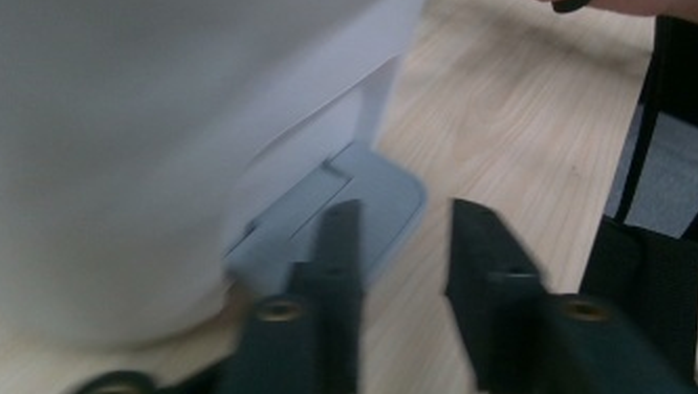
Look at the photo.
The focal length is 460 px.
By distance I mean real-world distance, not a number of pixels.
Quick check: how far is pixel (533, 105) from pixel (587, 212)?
Just about 8.0 cm.
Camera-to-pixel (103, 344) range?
Roughly 13.5 cm from the viewpoint.
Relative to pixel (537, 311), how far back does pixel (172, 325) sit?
Around 6.4 cm deeper.
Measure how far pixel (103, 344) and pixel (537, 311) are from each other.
Around 12.4 cm.
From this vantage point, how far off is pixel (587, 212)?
It's roughly 21.5 cm from the lens.
